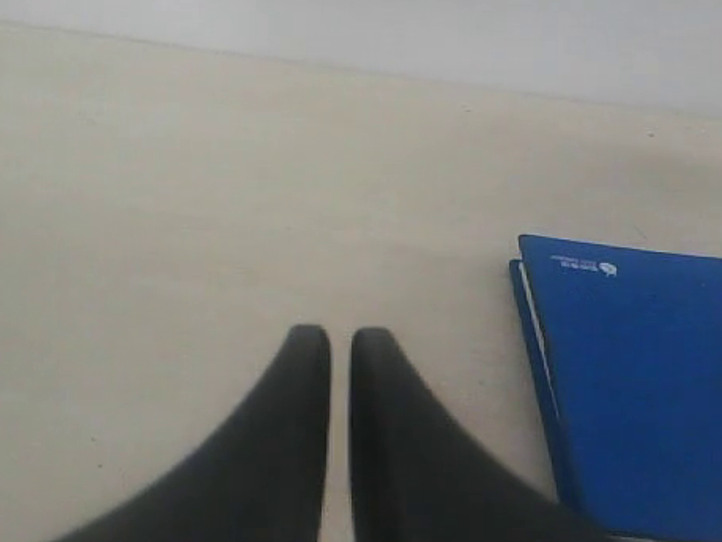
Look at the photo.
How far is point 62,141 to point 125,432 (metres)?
Approximately 0.262 m.

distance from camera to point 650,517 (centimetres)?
Looks like 31.5 cm.

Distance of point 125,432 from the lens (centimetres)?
I'd estimate 33.8 cm.

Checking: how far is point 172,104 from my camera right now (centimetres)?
It's 58.1 cm away.

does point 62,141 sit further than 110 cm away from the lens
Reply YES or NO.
NO

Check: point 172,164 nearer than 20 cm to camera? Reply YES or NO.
NO

